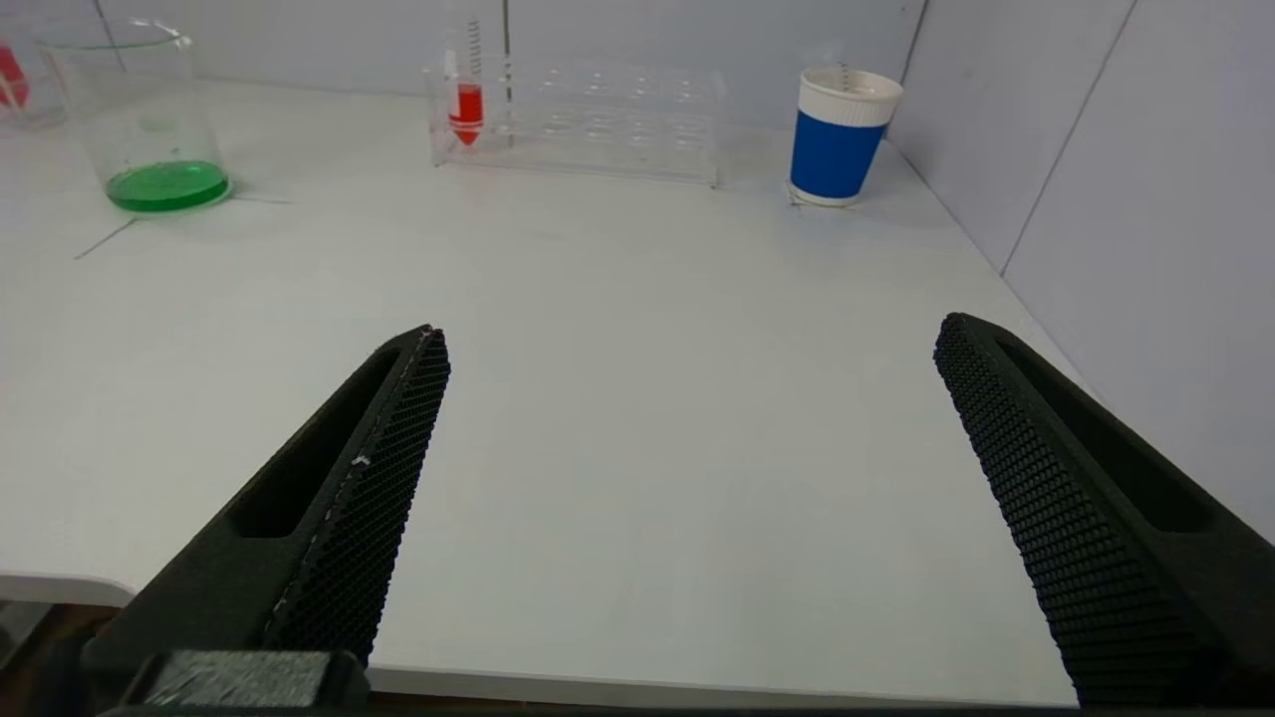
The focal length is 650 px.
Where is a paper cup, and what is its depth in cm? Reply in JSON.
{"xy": [848, 101], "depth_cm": 46.6}
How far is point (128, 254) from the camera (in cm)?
39.1
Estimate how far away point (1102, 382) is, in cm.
35.2
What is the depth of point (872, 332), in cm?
38.7
